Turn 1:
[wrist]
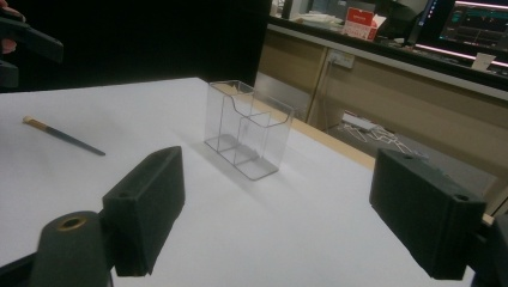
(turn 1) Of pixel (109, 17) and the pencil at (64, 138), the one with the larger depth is pixel (109, 17).
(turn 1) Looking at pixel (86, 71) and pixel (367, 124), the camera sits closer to pixel (86, 71).
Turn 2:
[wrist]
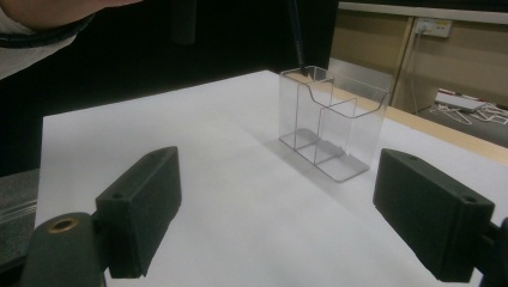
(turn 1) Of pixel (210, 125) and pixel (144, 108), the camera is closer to pixel (210, 125).
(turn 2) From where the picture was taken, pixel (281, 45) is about 123.1 centimeters away.
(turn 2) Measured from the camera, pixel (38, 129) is 108.7 centimeters away.
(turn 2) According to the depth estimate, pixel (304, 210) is 27.3 centimeters from the camera.
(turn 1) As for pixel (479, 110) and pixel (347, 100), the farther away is pixel (347, 100).
